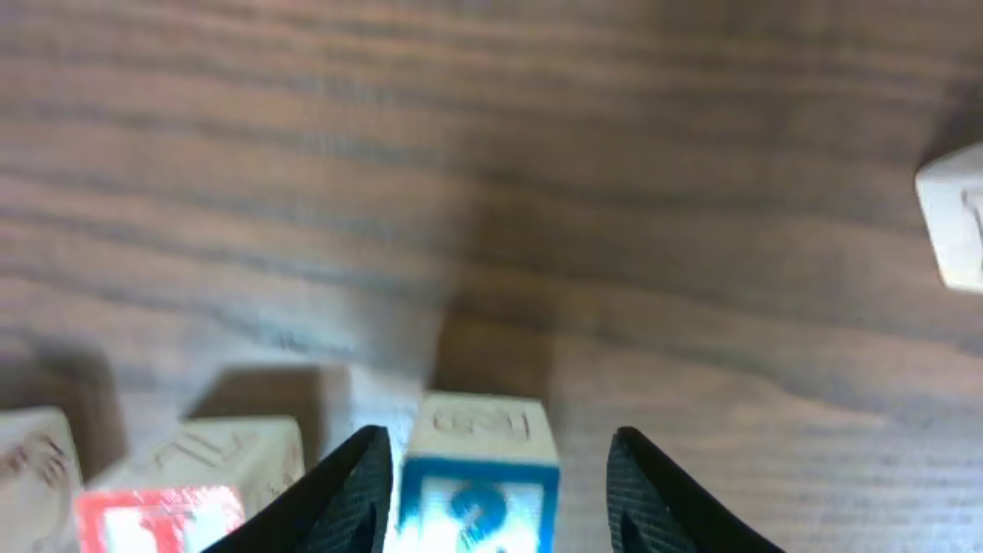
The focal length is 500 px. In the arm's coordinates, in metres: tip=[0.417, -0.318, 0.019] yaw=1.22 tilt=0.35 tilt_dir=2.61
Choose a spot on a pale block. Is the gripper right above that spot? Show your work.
Pale block: pixel (949, 177)
Spot straight below the gripper: (490, 453)
Gap right in the picture: about 0.100 m
Gap up in the picture: about 0.055 m
Picture right, in the arm's axes = (cos(yaw), sin(yaw)) = (cos(1.22), sin(1.22)) = (0.344, 0.939)
Picture up, in the arm's axes = (-sin(yaw), cos(yaw)) = (-0.939, 0.344)
Move = gap right * picture right + gap up * picture up = 0.100 * (0.344, 0.939) + 0.055 * (-0.939, 0.344) = (-0.017, 0.113) m
Target = tip + move = (0.417, -0.318) + (-0.017, 0.113) = (0.400, -0.205) m
Distance to move = sqrt((-0.017)^2 + 0.113^2) = 0.114 m
Lined up (within 0.02 m)? 0.114 >= 0.02, so no
